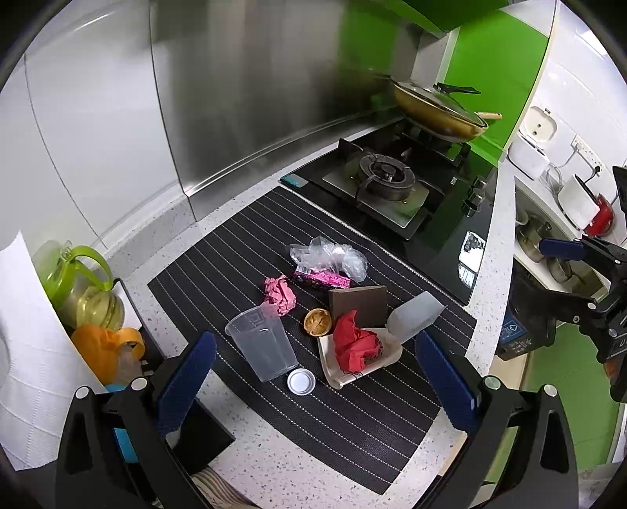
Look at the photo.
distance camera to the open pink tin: No open pink tin in view
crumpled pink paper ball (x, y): (x=280, y=295)
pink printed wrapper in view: YES
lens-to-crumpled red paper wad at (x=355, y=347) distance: 23.5 cm
